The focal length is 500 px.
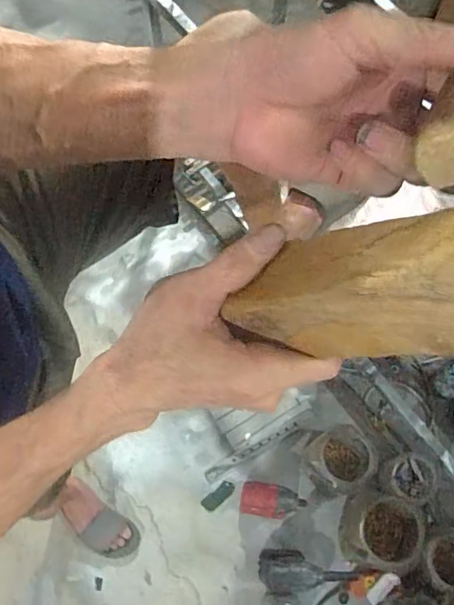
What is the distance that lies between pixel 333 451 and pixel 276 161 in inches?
49.10

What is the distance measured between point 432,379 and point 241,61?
1404 millimetres

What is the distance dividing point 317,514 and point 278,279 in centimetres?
124.5

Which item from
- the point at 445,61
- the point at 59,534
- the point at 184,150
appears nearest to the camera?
the point at 445,61

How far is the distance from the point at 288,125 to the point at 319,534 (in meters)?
1.29

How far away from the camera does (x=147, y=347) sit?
26.5 centimetres

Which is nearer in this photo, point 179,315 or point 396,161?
point 396,161

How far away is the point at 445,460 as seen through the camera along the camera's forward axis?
126.6 centimetres

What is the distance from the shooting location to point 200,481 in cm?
135.6

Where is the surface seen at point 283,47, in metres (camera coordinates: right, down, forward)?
(0.027, -0.119, 0.237)

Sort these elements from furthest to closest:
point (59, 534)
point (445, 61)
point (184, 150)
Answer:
point (59, 534), point (184, 150), point (445, 61)

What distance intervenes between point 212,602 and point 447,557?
2.050 ft

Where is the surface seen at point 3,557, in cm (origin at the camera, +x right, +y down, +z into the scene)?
(-58.5, 66.8, 128.7)

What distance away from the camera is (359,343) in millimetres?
226

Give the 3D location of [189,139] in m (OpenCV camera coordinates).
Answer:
(-0.021, -0.090, 0.281)

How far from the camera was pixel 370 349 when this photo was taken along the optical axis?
0.744ft

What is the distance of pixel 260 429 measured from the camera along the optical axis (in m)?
1.42

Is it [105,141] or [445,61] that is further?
[105,141]

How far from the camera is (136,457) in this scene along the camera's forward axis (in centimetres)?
137.1

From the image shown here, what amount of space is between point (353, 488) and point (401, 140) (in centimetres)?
112.9

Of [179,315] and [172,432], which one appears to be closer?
[179,315]

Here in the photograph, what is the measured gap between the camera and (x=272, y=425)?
4.674ft

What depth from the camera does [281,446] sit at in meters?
1.38
